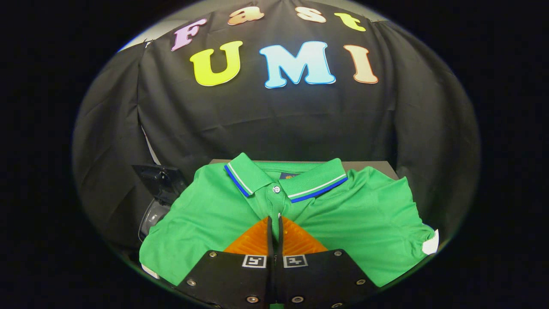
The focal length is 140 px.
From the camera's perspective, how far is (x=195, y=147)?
77.6 cm

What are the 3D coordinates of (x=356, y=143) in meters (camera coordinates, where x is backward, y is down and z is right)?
(-0.740, -0.113, 0.465)

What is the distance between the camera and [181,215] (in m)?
0.17

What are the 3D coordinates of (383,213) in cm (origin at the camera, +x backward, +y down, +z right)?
(-13.0, 7.9, 13.6)

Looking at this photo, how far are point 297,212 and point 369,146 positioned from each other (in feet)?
2.66

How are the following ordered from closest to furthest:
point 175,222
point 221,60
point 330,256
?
1. point 330,256
2. point 175,222
3. point 221,60

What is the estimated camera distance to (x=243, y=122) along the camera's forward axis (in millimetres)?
724

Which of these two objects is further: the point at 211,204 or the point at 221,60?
the point at 221,60

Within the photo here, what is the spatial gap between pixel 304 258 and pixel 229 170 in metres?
0.18

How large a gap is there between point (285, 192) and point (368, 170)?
0.14 meters

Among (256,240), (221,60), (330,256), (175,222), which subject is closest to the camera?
(330,256)

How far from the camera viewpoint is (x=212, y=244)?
0.412ft

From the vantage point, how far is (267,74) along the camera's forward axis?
0.58m

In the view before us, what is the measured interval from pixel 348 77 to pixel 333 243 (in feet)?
2.52

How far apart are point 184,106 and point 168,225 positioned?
77.4cm

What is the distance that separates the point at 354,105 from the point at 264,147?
0.58m

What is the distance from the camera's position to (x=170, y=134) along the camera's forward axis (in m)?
0.68

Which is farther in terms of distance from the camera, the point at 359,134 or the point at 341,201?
the point at 359,134

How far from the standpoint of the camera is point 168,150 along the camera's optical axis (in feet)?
2.38

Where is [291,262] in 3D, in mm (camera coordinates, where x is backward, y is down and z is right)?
(-60, 69, 8)

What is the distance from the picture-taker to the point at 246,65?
0.55m

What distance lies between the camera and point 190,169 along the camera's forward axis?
2.788 ft

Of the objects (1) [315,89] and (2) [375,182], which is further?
(1) [315,89]
